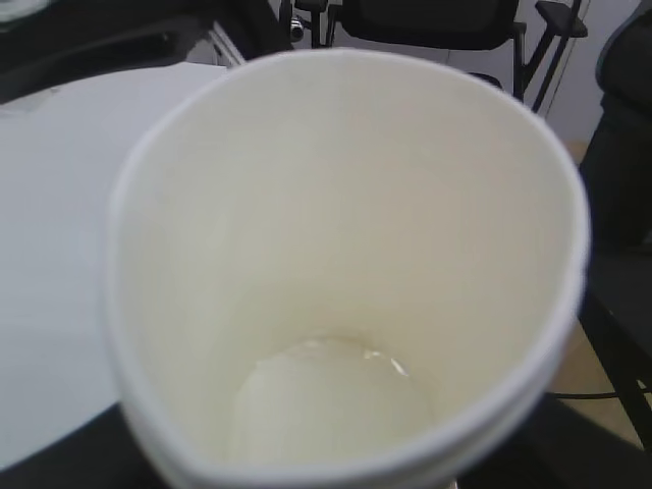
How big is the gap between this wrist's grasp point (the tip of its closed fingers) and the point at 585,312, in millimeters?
329

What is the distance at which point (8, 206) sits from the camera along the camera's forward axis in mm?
420

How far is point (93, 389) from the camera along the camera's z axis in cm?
29.7

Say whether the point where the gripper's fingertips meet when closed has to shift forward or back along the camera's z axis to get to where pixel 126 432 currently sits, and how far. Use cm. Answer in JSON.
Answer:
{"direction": "back", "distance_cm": 4.7}

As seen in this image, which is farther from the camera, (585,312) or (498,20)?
(498,20)

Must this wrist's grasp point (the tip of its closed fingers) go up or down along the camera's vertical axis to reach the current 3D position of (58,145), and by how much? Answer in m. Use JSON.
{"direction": "up", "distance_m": 0.113}

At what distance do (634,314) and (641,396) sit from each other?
59mm

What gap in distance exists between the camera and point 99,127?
525 millimetres

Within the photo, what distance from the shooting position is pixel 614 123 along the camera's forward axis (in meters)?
0.381

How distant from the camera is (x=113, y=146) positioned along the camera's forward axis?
49.9 centimetres

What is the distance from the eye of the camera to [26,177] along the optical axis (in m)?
0.453

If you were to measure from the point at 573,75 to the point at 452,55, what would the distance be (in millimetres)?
450

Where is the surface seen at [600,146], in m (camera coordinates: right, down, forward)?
(0.216, -0.064, 0.398)

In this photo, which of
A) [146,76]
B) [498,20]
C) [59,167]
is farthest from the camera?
[498,20]

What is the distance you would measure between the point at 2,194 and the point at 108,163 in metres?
0.089

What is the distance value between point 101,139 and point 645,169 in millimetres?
485

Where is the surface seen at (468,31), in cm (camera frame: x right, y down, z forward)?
(40.8, -56.5, 145.0)

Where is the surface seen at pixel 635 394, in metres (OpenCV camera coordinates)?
(0.211, 0.114, 0.345)

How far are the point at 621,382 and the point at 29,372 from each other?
390 millimetres

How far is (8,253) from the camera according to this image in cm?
37.9

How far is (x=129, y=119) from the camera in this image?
0.542 m

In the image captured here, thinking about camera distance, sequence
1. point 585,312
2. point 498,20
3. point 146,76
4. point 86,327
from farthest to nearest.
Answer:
point 498,20, point 146,76, point 585,312, point 86,327

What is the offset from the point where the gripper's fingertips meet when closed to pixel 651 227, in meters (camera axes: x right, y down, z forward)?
(0.258, -0.032, 0.285)

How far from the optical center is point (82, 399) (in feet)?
0.956

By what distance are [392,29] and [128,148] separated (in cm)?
114.1

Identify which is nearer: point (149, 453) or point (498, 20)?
point (149, 453)

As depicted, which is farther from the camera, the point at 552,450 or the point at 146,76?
the point at 146,76
